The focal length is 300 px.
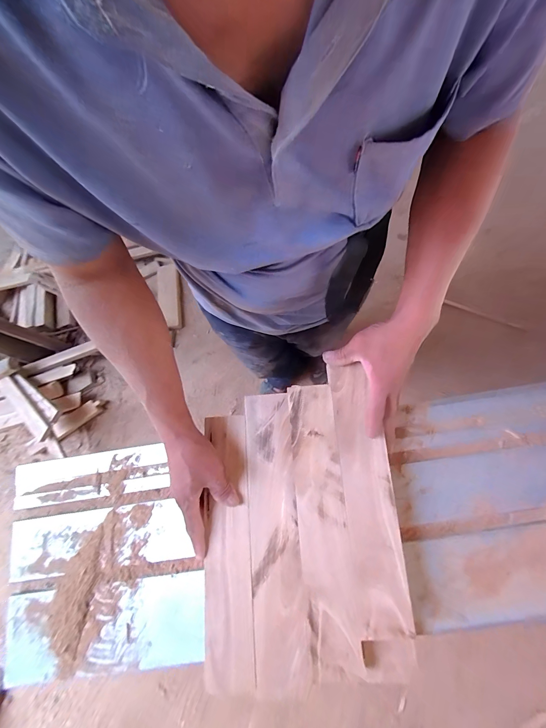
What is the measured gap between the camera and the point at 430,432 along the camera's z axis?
0.472 metres

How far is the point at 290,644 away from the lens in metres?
0.364

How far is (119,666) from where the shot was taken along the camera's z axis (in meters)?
0.424

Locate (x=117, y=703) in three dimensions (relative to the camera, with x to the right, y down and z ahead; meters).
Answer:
(-0.565, 1.231, 1.097)

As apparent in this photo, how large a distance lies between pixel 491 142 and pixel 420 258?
0.389 feet

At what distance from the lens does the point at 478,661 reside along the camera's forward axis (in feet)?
3.499

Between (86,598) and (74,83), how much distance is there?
59.7 centimetres

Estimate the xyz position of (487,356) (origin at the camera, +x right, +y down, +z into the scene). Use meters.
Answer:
(1.200, -0.040, 1.690)

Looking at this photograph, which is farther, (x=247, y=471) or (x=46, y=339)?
(x=46, y=339)

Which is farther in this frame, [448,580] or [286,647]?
[448,580]

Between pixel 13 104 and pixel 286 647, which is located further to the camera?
pixel 286 647

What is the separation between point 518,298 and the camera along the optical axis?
65.63 inches

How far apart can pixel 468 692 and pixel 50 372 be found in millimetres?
1971

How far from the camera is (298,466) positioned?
0.414 m

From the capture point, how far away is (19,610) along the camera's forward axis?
0.451 metres

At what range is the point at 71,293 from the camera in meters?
0.343

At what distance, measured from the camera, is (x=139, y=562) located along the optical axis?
0.457 metres

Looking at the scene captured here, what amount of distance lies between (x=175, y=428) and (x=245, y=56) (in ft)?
1.125

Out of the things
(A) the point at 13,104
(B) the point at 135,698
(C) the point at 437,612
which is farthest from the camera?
(B) the point at 135,698

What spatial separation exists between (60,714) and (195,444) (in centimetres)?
149.7

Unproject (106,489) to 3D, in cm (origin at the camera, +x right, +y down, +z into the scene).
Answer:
(-26.8, 20.3, 48.8)

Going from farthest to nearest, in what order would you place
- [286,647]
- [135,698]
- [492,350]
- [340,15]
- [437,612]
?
1. [492,350]
2. [135,698]
3. [437,612]
4. [286,647]
5. [340,15]

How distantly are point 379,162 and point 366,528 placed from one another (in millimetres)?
402
